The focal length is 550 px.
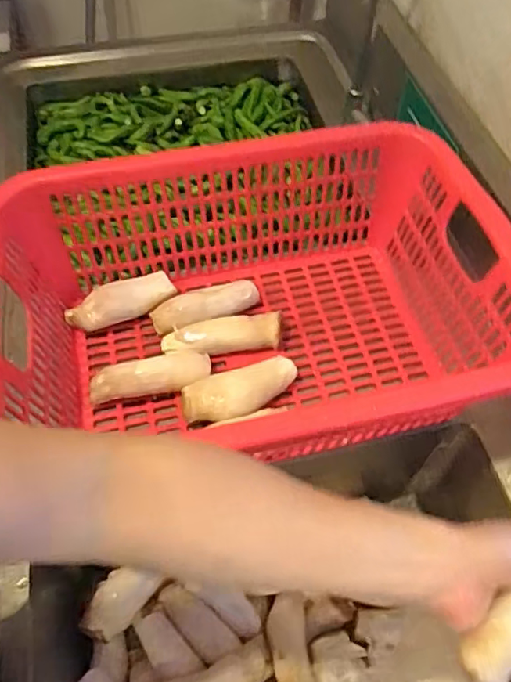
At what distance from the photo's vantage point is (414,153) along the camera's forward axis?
651 mm

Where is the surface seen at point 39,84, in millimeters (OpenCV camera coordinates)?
(-399, -476, 1028)

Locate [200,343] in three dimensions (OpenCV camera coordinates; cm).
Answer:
(-6.3, 0.2, 64.1)

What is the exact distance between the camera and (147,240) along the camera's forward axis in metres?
0.68

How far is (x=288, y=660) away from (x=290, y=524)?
39.9 centimetres

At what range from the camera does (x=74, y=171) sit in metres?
0.60

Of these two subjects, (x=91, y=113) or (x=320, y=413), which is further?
(x=91, y=113)

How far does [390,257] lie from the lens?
0.75m

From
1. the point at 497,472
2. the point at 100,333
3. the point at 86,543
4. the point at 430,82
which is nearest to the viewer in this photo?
the point at 86,543

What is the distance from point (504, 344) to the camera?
552 mm

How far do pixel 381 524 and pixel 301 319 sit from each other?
39.1 cm

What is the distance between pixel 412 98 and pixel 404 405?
580 millimetres

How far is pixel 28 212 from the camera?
1.980 feet

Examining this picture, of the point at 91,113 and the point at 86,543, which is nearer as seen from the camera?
the point at 86,543

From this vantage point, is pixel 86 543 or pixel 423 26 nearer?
pixel 86 543

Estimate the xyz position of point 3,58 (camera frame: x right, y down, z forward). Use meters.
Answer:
(-0.463, -0.521, 1.023)

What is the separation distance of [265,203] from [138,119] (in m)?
0.40

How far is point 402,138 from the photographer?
25.16 inches

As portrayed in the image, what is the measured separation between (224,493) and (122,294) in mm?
416

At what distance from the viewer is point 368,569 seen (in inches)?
13.07

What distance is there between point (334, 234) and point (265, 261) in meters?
0.10

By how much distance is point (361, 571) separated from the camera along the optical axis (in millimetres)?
331

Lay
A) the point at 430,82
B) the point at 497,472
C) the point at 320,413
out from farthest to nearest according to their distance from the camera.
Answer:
the point at 430,82 > the point at 497,472 > the point at 320,413
